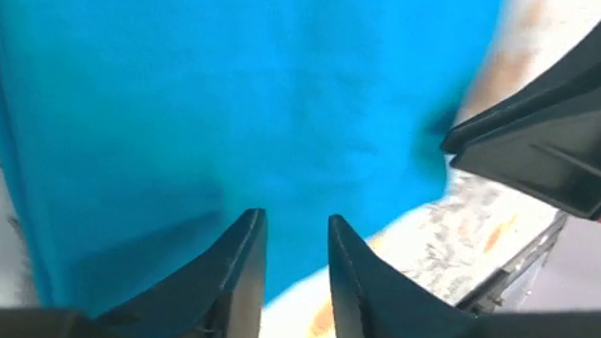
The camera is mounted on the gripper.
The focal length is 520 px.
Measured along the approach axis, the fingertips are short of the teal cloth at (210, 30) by 3.1 centimetres.
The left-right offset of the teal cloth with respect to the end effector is 2.2 centimetres to the left.
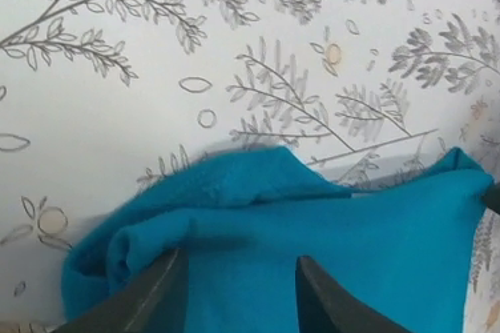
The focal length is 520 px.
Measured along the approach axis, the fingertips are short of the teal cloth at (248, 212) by 2.2 centimetres.
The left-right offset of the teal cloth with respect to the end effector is 0.3 centimetres to the right.
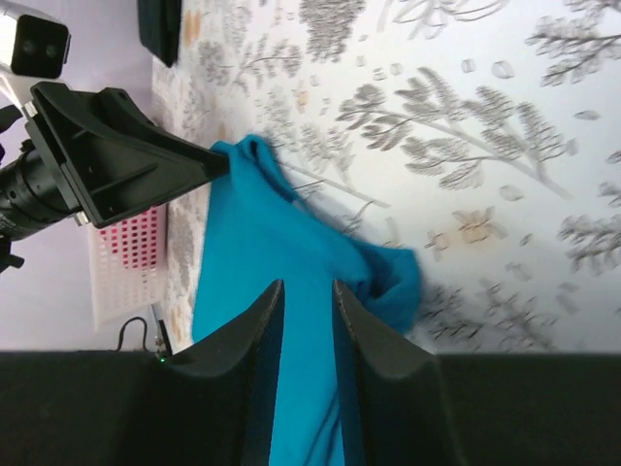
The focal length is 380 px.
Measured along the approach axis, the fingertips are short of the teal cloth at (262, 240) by 7.2 centimetres.
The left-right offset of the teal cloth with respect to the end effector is 2.9 centimetres to the left.
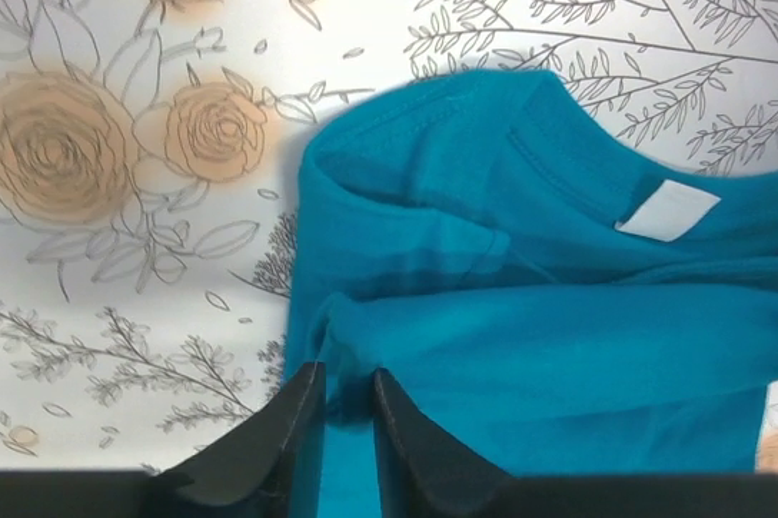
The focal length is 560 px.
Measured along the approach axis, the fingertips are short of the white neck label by 7.0 centimetres.
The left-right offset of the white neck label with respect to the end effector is 11.4 centimetres to the right.
